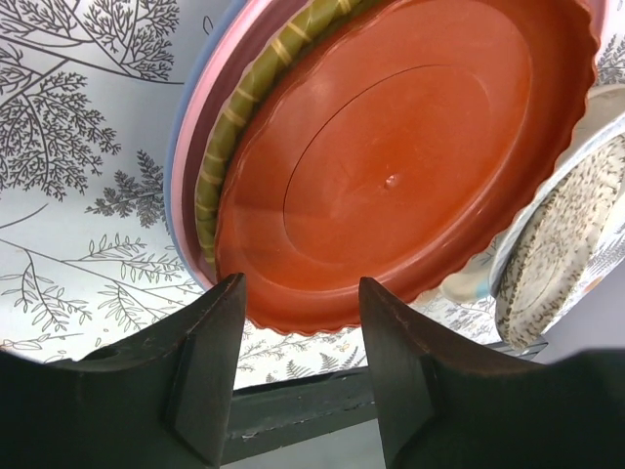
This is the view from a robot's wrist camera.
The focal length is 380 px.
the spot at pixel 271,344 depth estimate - 11.0 inches.
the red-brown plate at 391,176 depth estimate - 6.7 inches.
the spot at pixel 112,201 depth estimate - 6.0 inches.
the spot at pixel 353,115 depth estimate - 5.4 inches.
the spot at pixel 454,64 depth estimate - 5.6 inches.
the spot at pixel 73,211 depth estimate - 5.8 inches.
